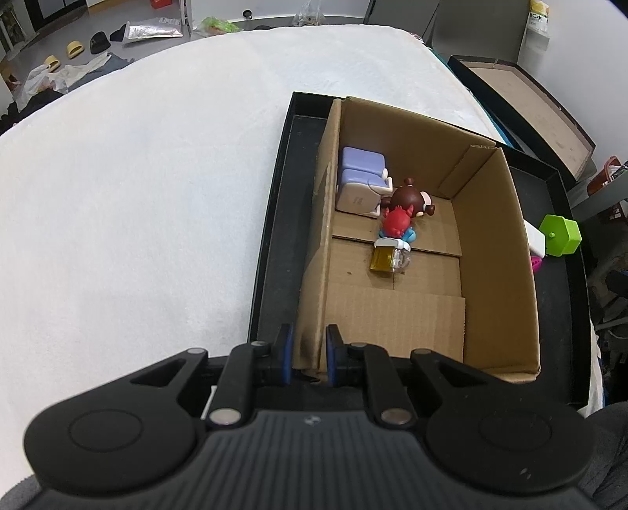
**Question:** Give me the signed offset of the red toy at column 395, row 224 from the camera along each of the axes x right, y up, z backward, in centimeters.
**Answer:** (7.4, 3.1, -24.3)

